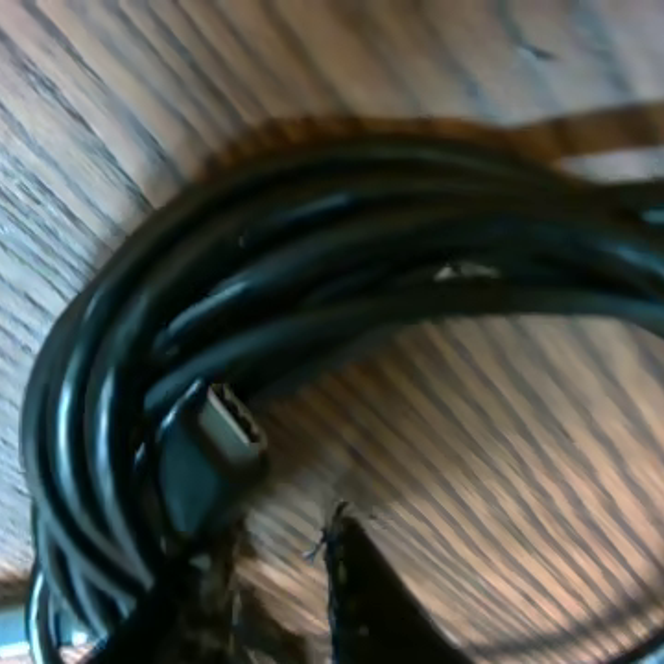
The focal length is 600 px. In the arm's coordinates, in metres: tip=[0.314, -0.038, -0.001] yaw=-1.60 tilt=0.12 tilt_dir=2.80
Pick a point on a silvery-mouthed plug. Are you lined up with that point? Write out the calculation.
Silvery-mouthed plug: at (231, 426)
Going straight down, the gripper lands at: (282, 506)
Error right in the image ≈ -0.007 m
Error up in the image ≈ 0.027 m
Image right, in the arm's axes = (cos(yaw), sin(yaw)) = (cos(-1.60), sin(-1.60)) = (-0.029, -1.000)
Image up, in the arm's axes = (-sin(yaw), cos(yaw)) = (1.000, -0.029)
Move = error right × image right + error up × image up = -0.007 × (-0.029, -1.000) + 0.027 × (1.000, -0.029) = (0.027, 0.006) m
New position = tip + move = (0.314, -0.038) + (0.027, 0.006) = (0.341, -0.032) m
Length of the move = √(0.027² + 0.006²) = 0.028 m
Lined up (within 0.02 m)? 0.028 ≥ 0.02, so no
